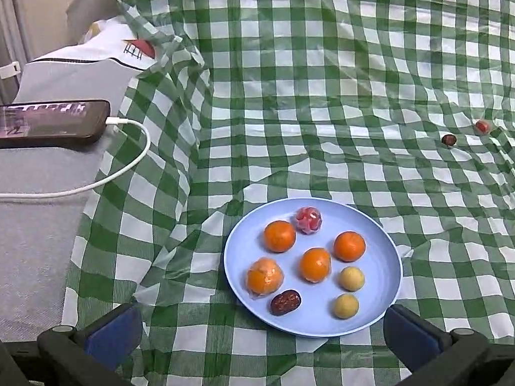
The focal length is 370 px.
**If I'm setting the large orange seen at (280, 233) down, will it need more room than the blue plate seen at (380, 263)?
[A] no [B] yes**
A

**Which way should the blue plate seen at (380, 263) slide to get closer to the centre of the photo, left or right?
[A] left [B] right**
A

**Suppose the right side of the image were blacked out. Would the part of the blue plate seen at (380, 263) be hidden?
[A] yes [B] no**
A

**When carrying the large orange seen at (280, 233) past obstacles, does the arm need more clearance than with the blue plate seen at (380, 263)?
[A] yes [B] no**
B

